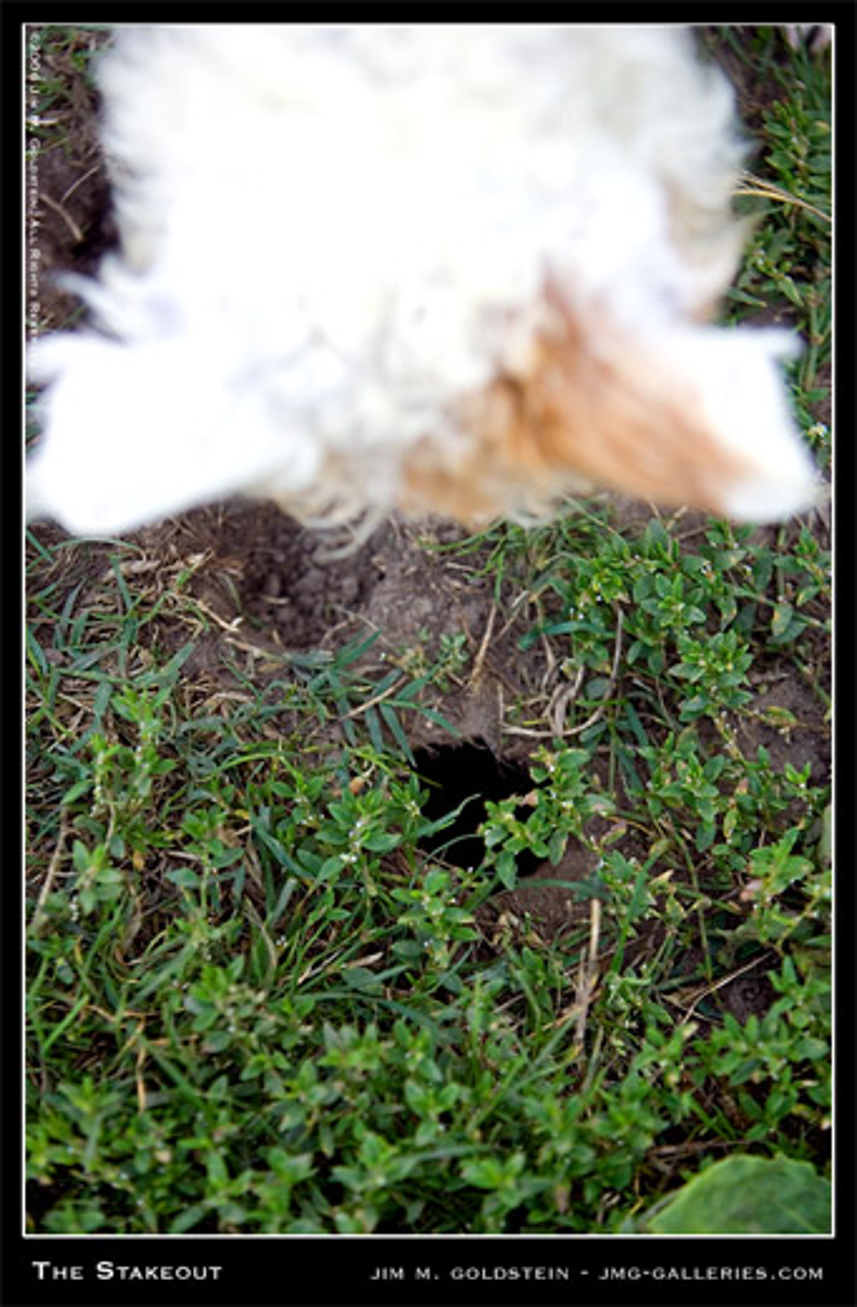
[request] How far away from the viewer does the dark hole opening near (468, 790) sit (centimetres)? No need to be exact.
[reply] About 81 cm from the camera.
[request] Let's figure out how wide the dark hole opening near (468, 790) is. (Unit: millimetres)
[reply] Something like 50 mm.
